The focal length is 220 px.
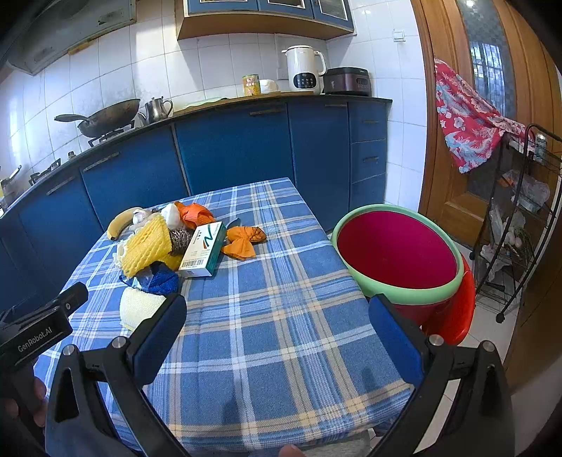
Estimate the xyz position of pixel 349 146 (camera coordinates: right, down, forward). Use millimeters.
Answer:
(377, -465, 1062)

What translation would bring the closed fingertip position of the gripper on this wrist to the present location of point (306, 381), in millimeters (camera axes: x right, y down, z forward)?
(22, 93, 24)

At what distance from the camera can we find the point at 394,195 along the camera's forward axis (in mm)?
1359

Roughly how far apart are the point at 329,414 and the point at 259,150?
85.2 cm

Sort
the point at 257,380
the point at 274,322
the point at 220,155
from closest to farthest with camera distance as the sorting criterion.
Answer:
the point at 257,380
the point at 274,322
the point at 220,155

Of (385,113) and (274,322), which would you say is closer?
(274,322)

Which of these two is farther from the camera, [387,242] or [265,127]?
[265,127]

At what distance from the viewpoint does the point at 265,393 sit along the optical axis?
14.7 cm

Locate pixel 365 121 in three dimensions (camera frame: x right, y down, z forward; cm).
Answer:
(48.6, -63.0, 104.3)

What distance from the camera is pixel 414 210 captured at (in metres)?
1.259

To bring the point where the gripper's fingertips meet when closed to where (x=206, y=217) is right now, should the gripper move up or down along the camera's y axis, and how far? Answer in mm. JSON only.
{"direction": "up", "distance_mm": 63}

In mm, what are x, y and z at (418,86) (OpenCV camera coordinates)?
(801, -842, 835)

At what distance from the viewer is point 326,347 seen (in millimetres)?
179

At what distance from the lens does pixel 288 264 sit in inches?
11.34

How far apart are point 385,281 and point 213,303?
420mm

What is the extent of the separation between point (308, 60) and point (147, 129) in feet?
2.750

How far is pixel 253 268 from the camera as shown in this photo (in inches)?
11.35

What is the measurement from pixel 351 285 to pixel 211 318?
166mm

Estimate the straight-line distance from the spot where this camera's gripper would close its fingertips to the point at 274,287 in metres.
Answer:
0.130

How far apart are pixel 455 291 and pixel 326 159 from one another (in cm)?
91.7

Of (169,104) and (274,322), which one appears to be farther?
(169,104)

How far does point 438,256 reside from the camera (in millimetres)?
340

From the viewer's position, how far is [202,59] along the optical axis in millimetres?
888

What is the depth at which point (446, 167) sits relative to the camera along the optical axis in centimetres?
92.1

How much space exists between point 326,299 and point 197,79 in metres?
1.300

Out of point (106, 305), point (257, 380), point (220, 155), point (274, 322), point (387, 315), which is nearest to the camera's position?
point (387, 315)

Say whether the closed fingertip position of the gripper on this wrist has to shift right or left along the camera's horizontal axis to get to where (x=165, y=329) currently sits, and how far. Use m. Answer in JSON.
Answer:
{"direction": "left", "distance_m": 0.053}
